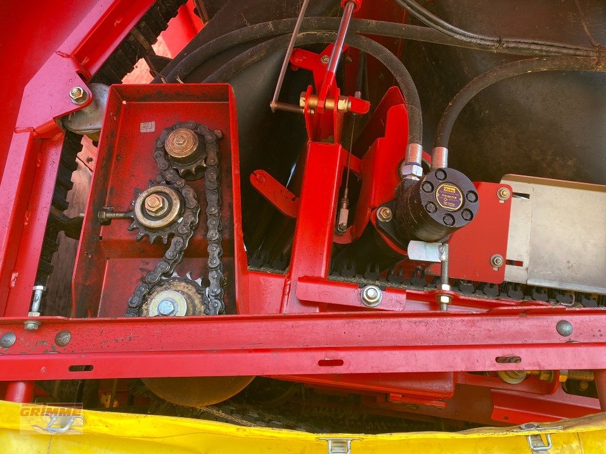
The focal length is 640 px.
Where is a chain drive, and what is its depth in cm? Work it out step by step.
Location: (188, 221)
Endpoints: (198, 125), (206, 313)
Size in the image = √((206 - 198)² + (313 - 125)²) = 188 px
True size ≈ 32.0 cm
Depth = focal length · true size / size in the image = 640 · 32.0 / 188 = 108.9 cm
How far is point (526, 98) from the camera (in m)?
1.361
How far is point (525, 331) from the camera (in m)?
0.905
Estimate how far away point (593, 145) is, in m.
1.365
